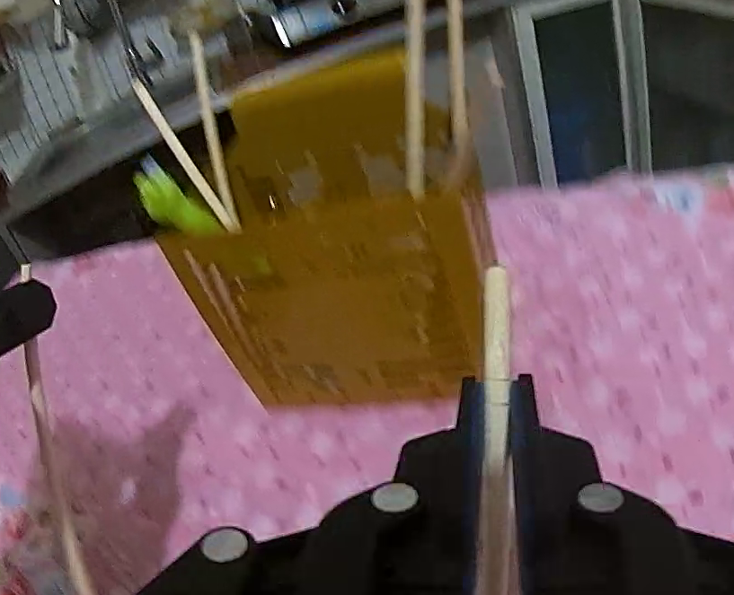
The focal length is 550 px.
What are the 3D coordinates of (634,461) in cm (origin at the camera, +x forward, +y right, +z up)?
(22.7, 12.0, -7.9)

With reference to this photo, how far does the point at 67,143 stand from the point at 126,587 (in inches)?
48.00

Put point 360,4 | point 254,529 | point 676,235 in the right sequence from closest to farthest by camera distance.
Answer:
point 254,529 < point 676,235 < point 360,4

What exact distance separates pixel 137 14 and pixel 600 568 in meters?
1.587

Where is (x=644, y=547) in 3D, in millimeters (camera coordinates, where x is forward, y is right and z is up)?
(60, 34, -34)

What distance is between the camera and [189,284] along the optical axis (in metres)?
0.276

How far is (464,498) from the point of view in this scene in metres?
0.080

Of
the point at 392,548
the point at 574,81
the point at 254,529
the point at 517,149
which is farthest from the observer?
the point at 517,149

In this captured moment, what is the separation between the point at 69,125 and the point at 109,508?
140.0cm

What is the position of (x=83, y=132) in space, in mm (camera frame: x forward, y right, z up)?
(1191, -717, 373)

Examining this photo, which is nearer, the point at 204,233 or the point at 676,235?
the point at 204,233

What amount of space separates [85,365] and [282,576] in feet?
1.397

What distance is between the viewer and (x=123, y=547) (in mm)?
283

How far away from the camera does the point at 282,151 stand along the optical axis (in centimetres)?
29.8

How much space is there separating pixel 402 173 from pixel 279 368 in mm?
126

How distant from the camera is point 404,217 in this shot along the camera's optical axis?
0.222 metres

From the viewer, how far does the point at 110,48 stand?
4.312 ft

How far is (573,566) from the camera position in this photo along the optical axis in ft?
0.215

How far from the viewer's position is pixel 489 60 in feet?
3.819

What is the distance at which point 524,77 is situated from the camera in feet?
3.737

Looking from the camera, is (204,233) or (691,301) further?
(691,301)

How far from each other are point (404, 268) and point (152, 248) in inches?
15.57

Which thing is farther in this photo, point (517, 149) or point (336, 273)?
point (517, 149)
